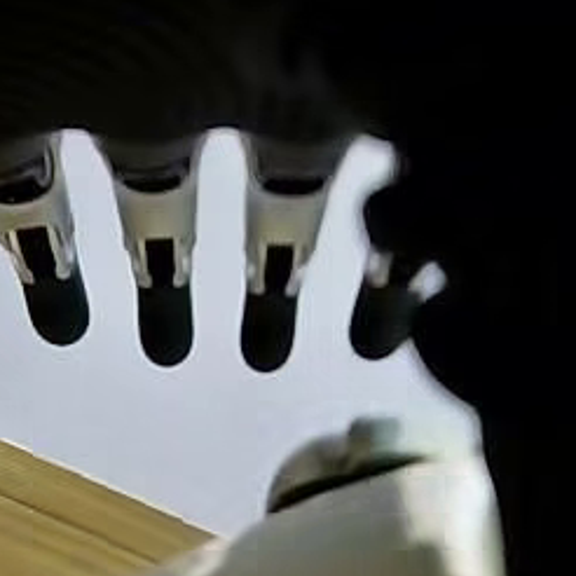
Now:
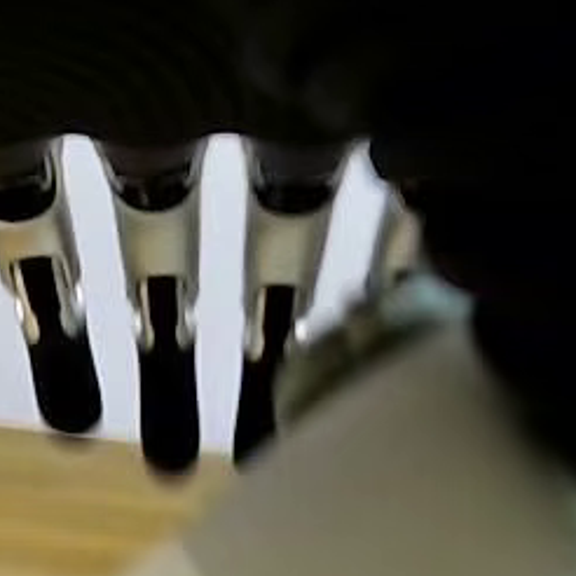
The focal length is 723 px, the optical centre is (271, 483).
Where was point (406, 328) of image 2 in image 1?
on the gripper
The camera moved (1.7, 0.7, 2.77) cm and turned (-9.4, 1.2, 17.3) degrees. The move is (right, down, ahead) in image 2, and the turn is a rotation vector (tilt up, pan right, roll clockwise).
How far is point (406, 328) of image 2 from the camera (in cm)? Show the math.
In image 1: it moves with the camera, so can't triangulate
Depth ~ 8.0 cm
